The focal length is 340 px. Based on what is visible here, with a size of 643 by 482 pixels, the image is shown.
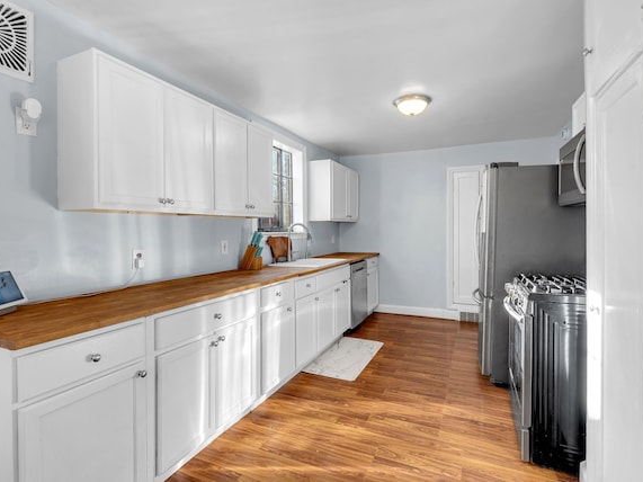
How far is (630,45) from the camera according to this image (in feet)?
3.18

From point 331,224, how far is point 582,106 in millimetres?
3417

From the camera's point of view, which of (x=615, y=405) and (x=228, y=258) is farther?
(x=228, y=258)

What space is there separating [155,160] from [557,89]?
10.0ft

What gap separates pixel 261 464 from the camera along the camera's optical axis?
1.81m

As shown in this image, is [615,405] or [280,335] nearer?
[615,405]

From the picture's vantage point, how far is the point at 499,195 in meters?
2.54

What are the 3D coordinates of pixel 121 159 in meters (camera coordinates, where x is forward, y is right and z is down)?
(1.75, -1.01, -0.41)

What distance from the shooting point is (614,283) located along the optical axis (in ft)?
3.71

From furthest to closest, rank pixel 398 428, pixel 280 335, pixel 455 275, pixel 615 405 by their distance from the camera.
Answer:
pixel 455 275
pixel 280 335
pixel 398 428
pixel 615 405

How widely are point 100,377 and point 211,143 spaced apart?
152 cm

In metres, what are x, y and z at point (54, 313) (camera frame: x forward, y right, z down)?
(1.45, -1.10, 0.30)

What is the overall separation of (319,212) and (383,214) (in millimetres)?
1223

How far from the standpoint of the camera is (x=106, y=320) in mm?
1363

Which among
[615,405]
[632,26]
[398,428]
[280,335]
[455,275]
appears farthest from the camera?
[455,275]

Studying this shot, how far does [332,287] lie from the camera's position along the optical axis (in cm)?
344

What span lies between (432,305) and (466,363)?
1.62 meters

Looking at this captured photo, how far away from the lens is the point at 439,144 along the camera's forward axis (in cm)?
444

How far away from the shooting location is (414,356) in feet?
10.8

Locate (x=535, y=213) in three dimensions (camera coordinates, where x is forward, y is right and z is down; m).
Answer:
(2.45, 1.59, -0.20)

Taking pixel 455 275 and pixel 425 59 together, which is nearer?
pixel 425 59

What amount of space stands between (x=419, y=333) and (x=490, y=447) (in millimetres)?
2090

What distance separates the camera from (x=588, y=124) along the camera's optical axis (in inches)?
54.4
